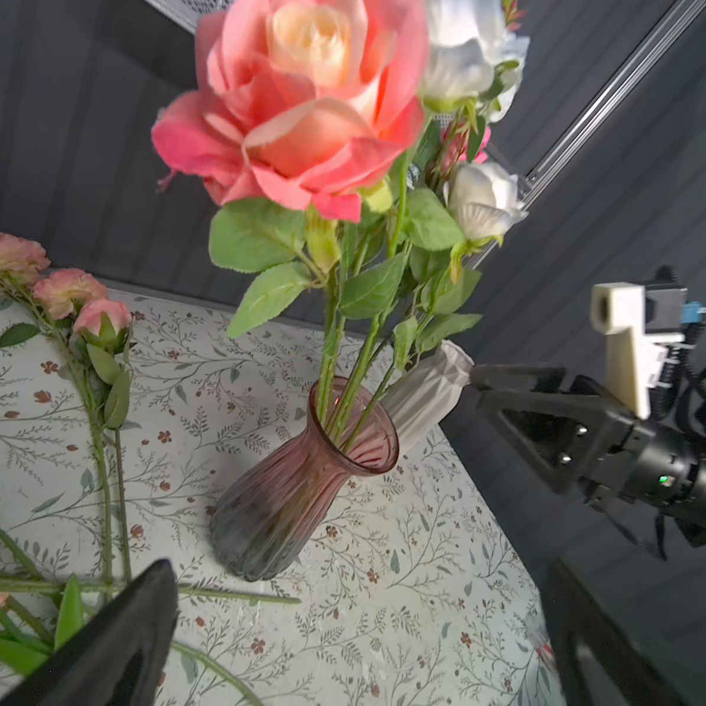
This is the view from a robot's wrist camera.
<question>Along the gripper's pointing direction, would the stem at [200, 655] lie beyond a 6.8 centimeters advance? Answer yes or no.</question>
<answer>Yes</answer>
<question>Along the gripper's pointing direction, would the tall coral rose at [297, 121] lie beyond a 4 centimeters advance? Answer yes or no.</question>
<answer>Yes</answer>
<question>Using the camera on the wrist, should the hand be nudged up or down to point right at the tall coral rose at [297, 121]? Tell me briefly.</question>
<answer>The gripper should go up.</answer>
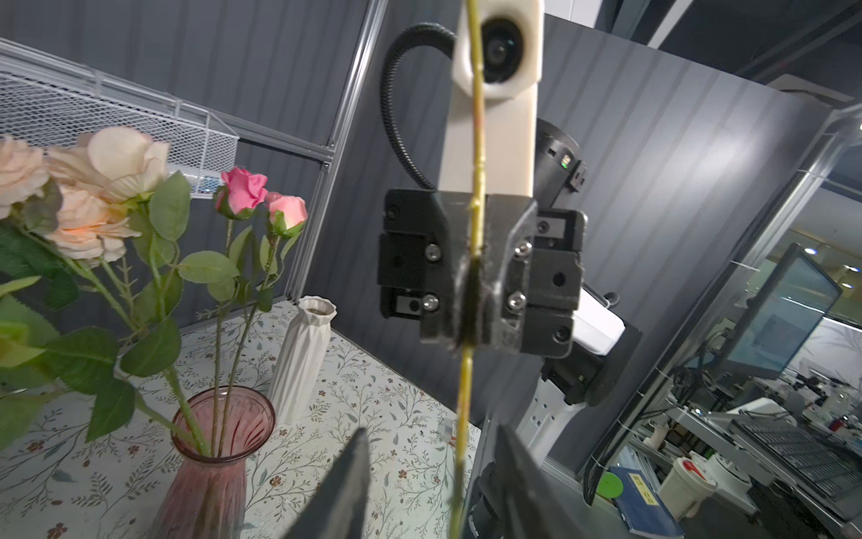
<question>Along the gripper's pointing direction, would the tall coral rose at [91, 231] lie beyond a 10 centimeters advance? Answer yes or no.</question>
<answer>Yes</answer>
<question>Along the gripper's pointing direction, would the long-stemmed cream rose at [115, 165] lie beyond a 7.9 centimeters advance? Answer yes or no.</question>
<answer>Yes</answer>
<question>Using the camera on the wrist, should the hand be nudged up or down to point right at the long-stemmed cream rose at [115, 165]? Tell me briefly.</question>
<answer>The gripper should go up.</answer>
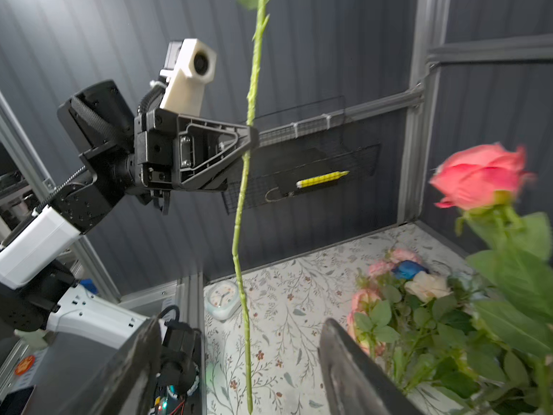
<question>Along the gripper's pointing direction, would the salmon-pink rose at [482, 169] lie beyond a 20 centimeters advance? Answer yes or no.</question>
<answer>No</answer>
